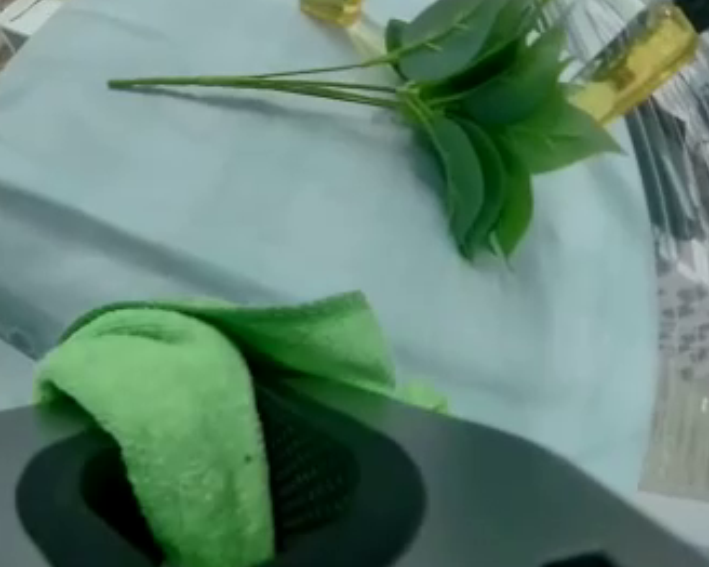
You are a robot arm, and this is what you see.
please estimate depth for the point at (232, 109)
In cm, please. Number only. 17.2
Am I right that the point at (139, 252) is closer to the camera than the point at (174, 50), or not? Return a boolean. true
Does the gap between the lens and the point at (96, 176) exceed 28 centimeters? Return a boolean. false
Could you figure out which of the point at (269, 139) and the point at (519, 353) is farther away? point at (519, 353)
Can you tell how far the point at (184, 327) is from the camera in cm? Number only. 8.9
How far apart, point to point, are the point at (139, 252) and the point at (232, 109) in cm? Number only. 10.6
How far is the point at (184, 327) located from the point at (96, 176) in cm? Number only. 12.1
